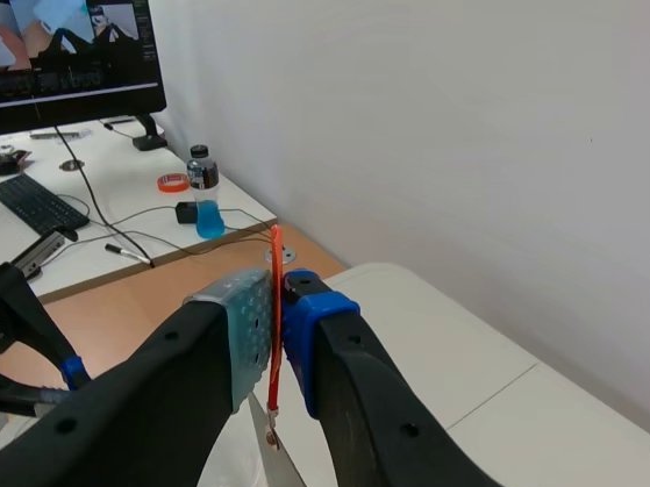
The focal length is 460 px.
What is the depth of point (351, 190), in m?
0.94
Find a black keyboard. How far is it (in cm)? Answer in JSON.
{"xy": [43, 212], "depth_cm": 119.6}
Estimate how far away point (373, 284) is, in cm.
65.3
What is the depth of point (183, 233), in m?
1.14
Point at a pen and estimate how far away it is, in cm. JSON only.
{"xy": [113, 249], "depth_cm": 107.3}
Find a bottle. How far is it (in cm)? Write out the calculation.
Pixel: (201, 167)
Opposite edges: (198, 145), (213, 237)
Apparent size = √((213 - 198)² + (237 - 145)²) = 93 px
Real size ≈ 22.7 cm
Distance = focal length · real size / apparent size = 460 · 22.7 / 93 = 112.3 cm
